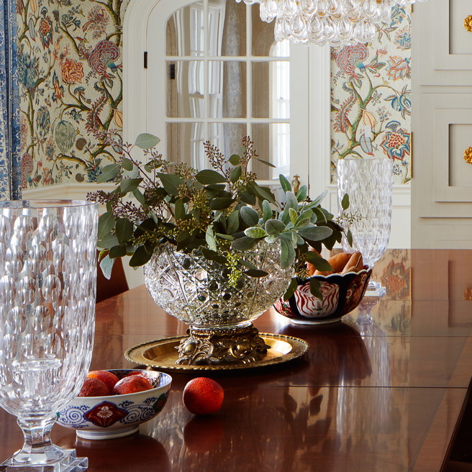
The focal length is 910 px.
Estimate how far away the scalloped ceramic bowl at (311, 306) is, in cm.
209.2
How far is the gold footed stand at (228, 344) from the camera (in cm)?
173.9
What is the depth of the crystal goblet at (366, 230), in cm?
244.7
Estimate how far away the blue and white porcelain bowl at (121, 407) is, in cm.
128.4
